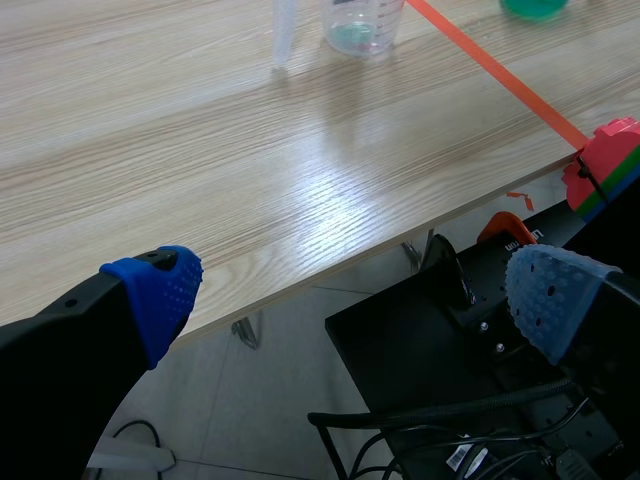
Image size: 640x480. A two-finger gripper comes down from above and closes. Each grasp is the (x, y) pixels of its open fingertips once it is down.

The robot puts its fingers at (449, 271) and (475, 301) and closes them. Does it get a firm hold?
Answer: No

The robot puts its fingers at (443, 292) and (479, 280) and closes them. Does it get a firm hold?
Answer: Yes

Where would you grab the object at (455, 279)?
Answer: [[441, 274], [463, 262]]

